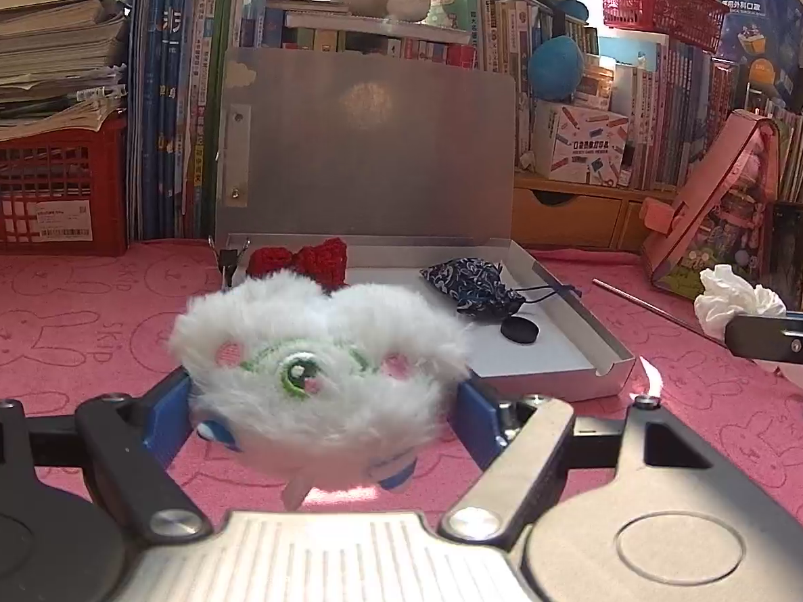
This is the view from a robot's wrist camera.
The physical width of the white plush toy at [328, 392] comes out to 73 millimeters.
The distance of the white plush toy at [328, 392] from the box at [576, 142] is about 565 millimeters.
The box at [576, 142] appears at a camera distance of 560 millimeters.
